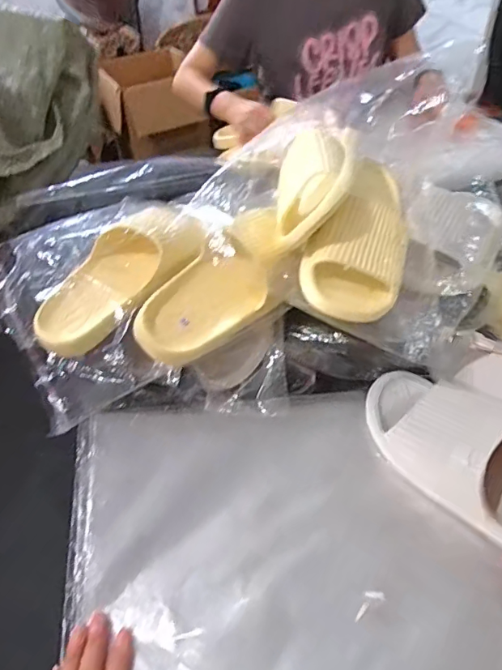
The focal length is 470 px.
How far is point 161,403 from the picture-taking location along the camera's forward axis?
0.508 meters

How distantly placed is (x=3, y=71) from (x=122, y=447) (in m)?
0.581

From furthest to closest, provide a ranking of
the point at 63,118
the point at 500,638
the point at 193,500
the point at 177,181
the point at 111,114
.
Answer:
the point at 111,114, the point at 63,118, the point at 177,181, the point at 193,500, the point at 500,638

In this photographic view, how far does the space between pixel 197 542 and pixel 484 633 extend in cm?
23.8

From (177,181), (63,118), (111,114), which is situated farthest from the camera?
(111,114)

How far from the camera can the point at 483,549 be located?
0.427m

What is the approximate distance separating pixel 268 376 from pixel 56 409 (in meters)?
0.223

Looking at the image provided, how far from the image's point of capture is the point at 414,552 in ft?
1.420

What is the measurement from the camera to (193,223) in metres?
0.510

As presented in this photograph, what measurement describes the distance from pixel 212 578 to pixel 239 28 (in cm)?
109.9

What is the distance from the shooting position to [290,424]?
1.671 feet

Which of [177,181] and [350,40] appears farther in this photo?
[350,40]

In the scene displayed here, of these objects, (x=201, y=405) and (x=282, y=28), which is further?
(x=282, y=28)

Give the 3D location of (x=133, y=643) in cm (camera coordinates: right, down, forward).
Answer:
(-9.7, 25.1, 39.9)

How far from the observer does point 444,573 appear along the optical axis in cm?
42.0

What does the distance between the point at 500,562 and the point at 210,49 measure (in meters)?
1.098

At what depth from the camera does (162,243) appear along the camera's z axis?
503 millimetres

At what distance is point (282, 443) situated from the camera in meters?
0.500

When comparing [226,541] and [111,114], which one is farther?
[111,114]

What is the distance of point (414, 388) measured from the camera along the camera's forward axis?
0.540 meters

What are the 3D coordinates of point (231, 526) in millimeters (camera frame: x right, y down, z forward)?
(-20, 178, 456)

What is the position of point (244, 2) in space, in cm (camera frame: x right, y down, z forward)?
(-1.3, -74.1, 100.3)

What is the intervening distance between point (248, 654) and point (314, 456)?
177 mm
